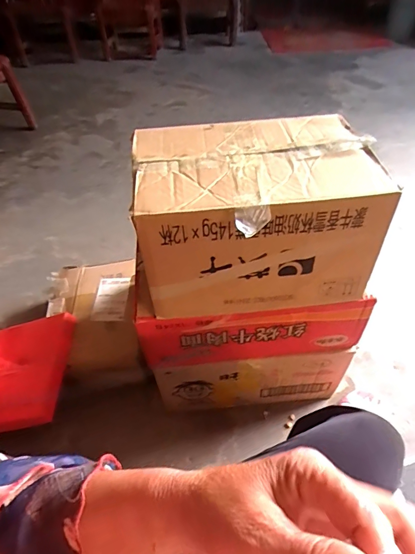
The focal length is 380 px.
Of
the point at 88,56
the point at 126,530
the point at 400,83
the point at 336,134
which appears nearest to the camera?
the point at 126,530

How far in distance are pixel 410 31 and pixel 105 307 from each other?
230.6 centimetres

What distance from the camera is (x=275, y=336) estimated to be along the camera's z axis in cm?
65.0

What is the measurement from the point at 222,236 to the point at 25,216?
1.021m

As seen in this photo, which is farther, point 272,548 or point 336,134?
point 336,134

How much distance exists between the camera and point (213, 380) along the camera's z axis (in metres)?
0.732

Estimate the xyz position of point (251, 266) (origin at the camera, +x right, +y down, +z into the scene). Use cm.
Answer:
(6.1, -1.4, 52.5)

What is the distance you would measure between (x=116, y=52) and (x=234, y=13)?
75.6cm

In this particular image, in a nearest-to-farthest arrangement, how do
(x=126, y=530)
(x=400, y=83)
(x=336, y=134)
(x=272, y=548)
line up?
1. (x=272, y=548)
2. (x=126, y=530)
3. (x=336, y=134)
4. (x=400, y=83)

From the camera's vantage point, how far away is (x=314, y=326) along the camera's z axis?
0.641m

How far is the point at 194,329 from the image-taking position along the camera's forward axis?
615 millimetres

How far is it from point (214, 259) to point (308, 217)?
133 millimetres

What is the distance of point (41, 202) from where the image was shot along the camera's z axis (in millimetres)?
1334

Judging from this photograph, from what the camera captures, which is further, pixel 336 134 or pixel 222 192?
pixel 336 134

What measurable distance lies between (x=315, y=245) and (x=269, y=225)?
0.078m

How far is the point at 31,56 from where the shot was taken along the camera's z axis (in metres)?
2.089

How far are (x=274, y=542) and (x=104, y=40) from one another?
2.335 m

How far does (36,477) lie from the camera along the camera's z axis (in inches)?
10.40

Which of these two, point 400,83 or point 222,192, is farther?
point 400,83

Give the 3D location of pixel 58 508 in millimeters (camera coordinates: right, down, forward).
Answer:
(-95, 147, 242)

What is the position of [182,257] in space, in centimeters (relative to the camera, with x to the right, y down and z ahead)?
(-3.4, -2.6, 50.4)

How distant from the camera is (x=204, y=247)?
0.493m

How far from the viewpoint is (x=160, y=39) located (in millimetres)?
2069
